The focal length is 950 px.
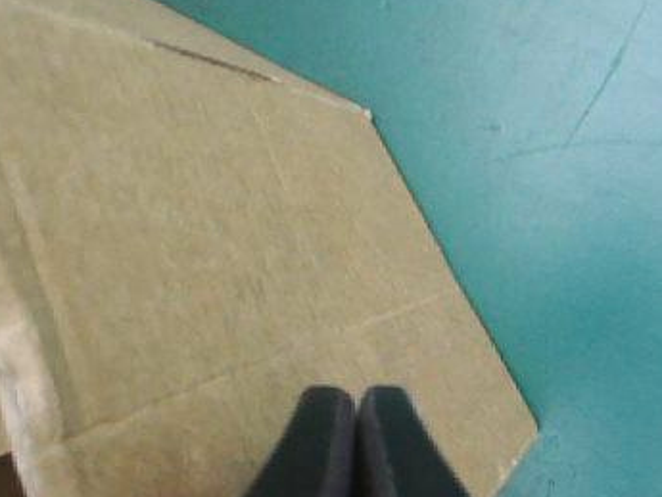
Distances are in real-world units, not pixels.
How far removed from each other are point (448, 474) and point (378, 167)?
0.525 ft

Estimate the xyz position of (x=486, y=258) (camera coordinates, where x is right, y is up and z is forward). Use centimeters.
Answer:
(4.3, -0.3, 26.1)

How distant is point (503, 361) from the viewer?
26.1cm

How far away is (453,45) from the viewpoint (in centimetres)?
26.2

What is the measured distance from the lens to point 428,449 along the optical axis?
0.102 metres

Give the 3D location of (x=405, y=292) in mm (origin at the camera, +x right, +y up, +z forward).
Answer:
(17, -10, 217)

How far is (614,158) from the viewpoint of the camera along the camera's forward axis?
251mm

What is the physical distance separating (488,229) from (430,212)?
17 mm

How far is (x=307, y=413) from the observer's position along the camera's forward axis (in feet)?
0.358

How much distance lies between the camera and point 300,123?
209 mm

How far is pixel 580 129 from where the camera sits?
9.95 inches

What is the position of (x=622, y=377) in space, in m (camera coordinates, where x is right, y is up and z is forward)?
(0.077, -0.034, 0.252)

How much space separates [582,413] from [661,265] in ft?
0.146

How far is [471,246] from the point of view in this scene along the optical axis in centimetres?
26.3

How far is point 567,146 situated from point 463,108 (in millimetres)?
30

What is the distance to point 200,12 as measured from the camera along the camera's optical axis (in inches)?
11.23
